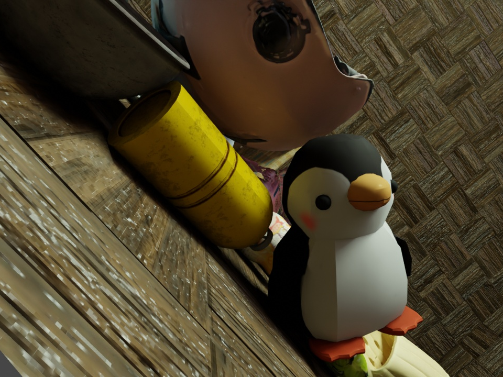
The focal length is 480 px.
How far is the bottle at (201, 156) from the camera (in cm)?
40.2
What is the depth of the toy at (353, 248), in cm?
45.7
